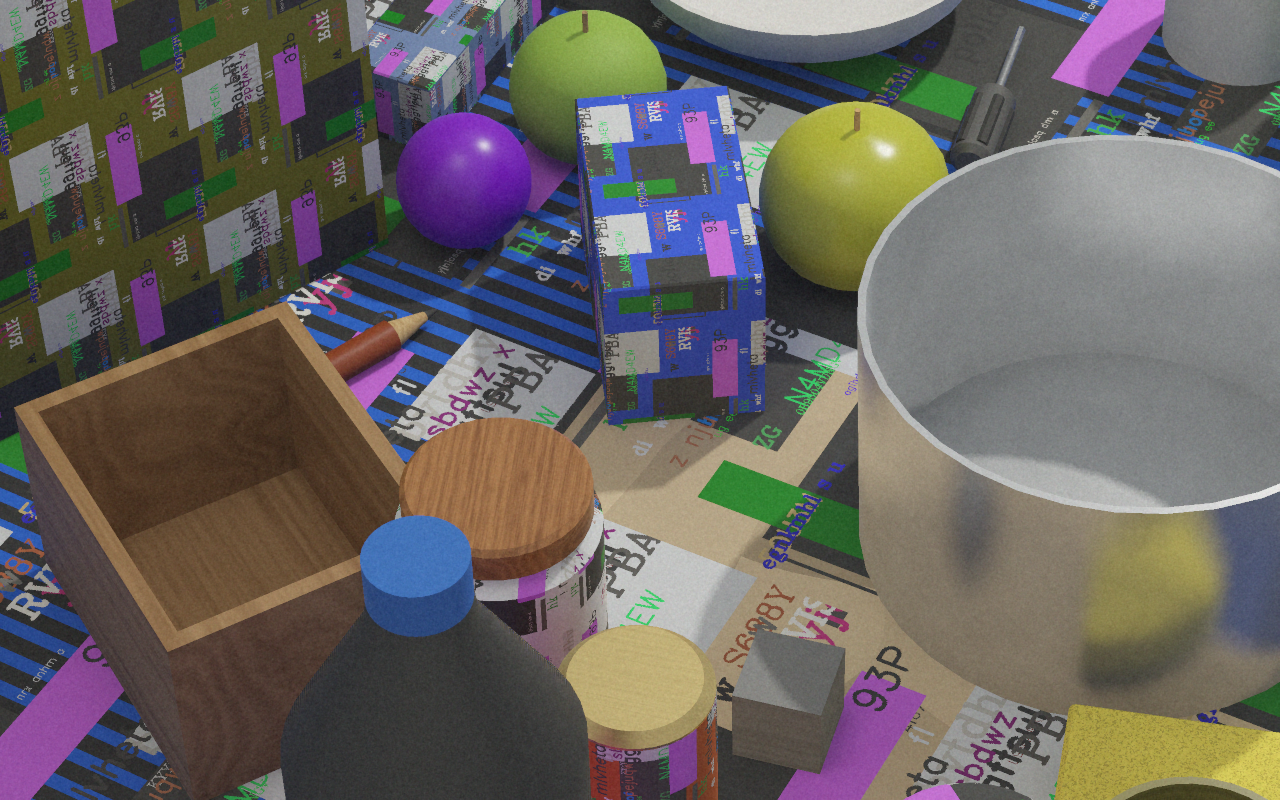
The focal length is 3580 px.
the cube at pixel (788,701) distance from viewpoint: 1.3 m
the spot at (113,700) depth: 1.3 m
distance from camera to the bin at pixel (212,530): 1.4 m
depth to the spot at (5,117): 1.3 m
